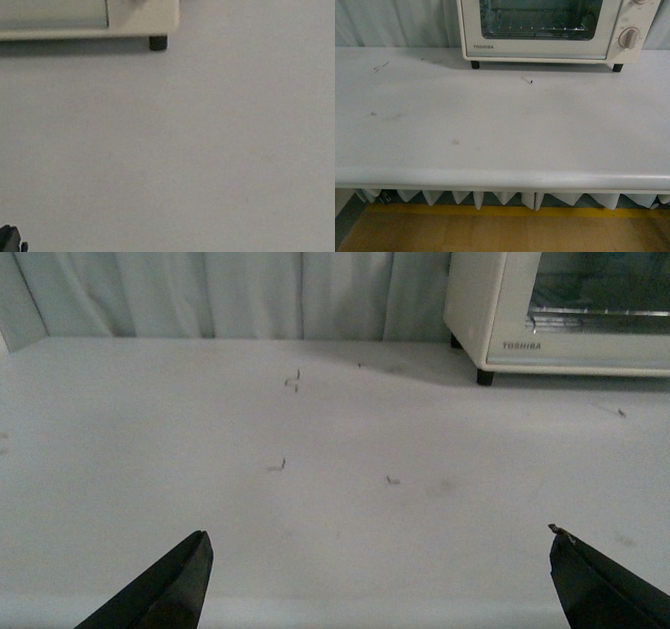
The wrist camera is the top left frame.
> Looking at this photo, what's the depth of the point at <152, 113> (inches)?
around 17.5 in
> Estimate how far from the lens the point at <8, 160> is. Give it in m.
around 0.389 m
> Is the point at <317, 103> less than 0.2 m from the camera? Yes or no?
no
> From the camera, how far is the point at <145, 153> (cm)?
around 39.6 cm
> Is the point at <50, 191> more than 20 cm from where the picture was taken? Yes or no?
yes
